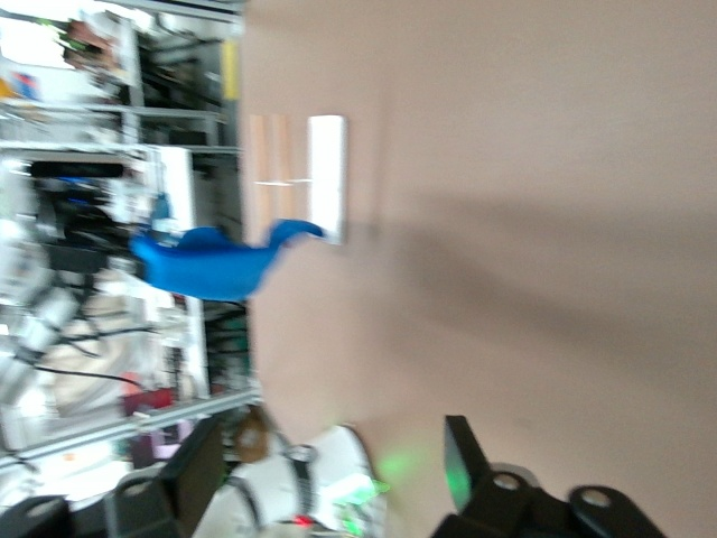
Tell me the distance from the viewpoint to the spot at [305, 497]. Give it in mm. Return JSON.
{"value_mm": 793}
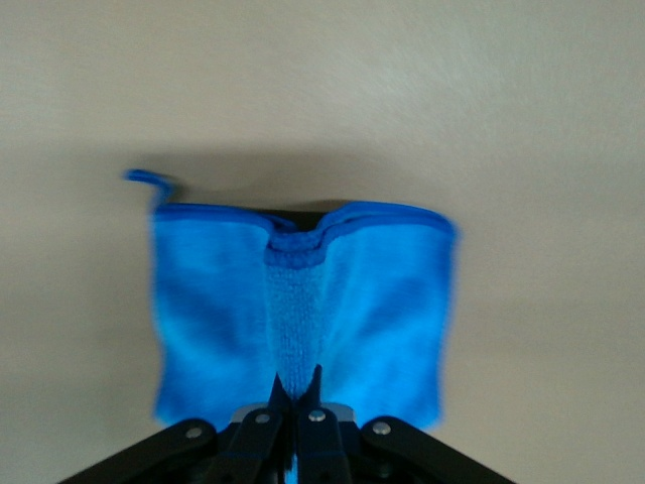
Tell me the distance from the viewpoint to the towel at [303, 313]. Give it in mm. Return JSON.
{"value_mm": 148}
